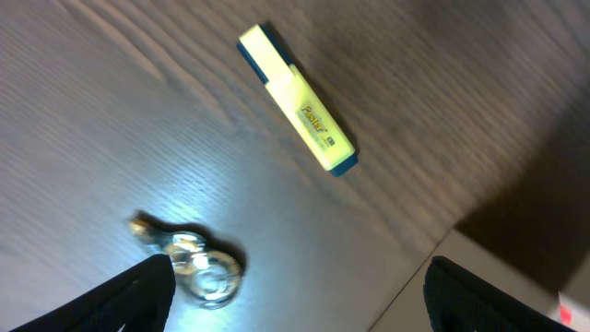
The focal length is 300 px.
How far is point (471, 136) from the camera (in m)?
0.226
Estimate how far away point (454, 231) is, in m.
0.237
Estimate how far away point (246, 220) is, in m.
0.234
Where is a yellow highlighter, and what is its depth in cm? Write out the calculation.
Location: (269, 60)
Edges: (248, 31), (347, 170)
Size in pixels = sqrt((347 - 248)**2 + (170 - 31)**2) = 171 px
True size ~ 11.5 cm
Distance from the camera = focal length * true size / size in pixels = 300 * 11.5 / 171 = 20.2 cm
